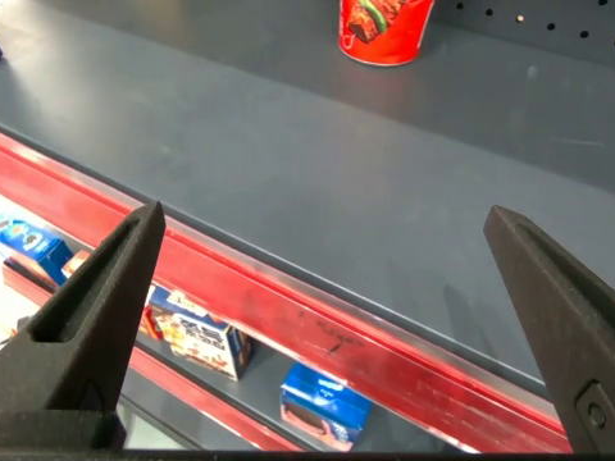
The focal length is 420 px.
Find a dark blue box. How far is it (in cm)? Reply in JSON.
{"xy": [323, 407], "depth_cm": 42.7}
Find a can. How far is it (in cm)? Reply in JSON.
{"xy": [381, 23], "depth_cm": 31.1}
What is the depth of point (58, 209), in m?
0.25
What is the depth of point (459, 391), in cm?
18.9
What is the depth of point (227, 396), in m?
0.54
